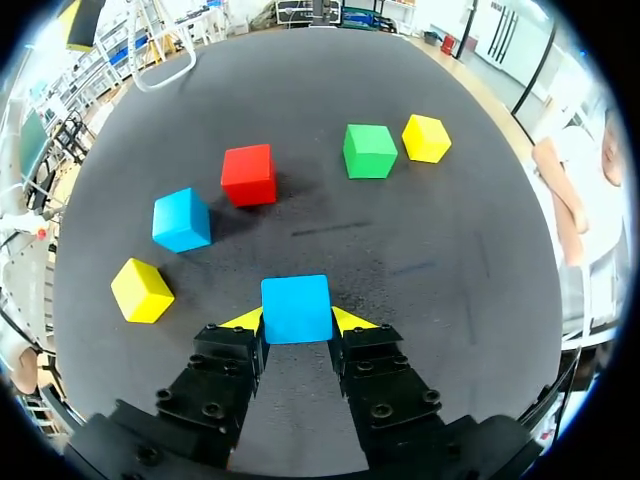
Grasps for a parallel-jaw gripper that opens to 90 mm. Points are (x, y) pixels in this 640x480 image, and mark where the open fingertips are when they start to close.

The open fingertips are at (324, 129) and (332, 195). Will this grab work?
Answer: No

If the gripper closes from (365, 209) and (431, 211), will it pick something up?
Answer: No

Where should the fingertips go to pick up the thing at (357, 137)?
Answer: [[340, 131], [360, 193]]

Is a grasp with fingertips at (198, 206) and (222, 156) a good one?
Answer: No

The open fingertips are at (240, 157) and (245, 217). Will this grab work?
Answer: Yes

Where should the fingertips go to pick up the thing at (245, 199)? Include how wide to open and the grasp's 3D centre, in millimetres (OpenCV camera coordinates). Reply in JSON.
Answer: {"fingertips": [[219, 187], [291, 178]], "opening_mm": 53, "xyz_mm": [-36, -35, 143]}

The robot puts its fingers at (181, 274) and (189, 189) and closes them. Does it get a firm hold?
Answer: Yes

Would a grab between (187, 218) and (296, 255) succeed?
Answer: No

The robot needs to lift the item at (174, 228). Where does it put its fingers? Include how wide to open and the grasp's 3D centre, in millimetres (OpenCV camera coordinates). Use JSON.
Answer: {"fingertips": [[192, 184], [200, 273]], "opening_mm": 71, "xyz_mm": [-77, -5, 132]}

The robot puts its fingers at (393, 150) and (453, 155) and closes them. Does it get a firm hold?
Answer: Yes

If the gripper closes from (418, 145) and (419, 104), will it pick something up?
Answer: No

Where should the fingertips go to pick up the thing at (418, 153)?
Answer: [[399, 116], [447, 180]]

